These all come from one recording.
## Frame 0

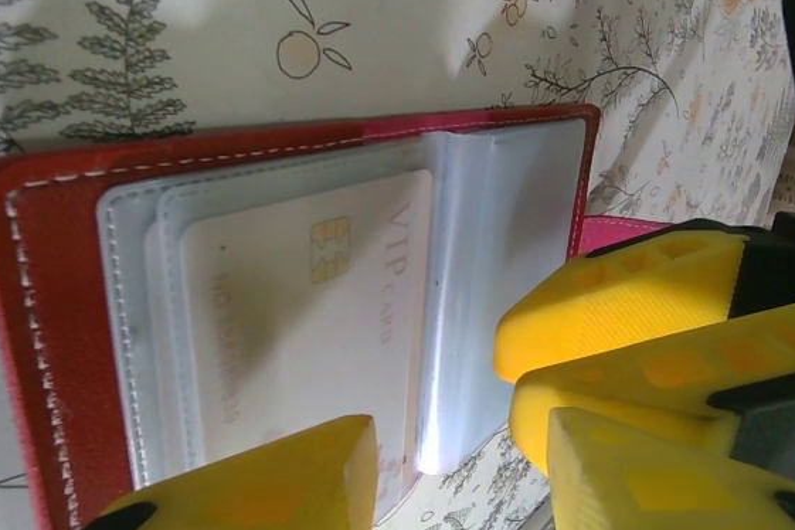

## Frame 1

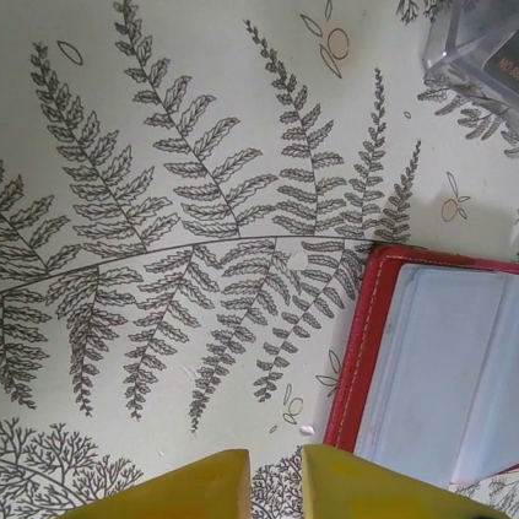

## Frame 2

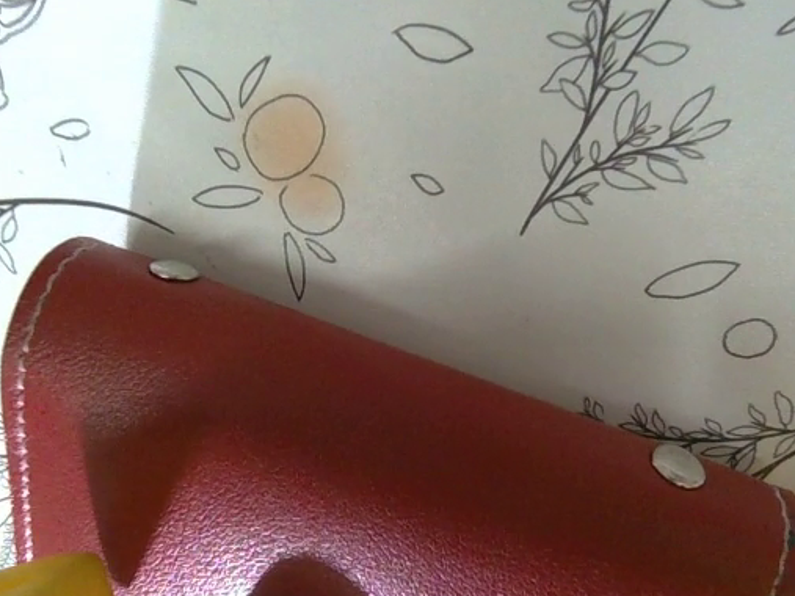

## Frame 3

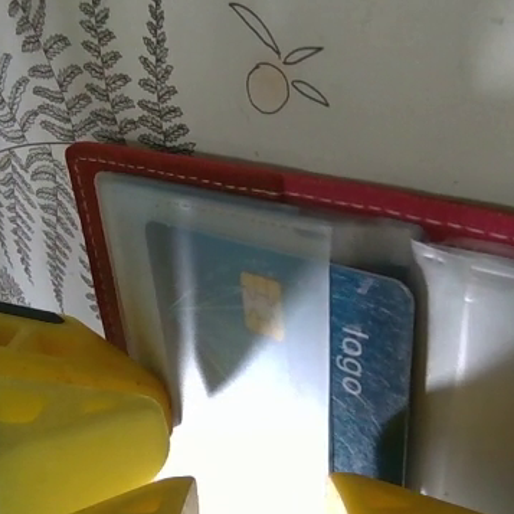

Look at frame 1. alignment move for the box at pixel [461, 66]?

58 millimetres to the right / 71 millimetres up

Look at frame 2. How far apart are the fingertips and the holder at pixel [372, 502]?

26 millimetres

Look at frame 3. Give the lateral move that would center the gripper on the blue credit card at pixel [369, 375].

17 millimetres to the right

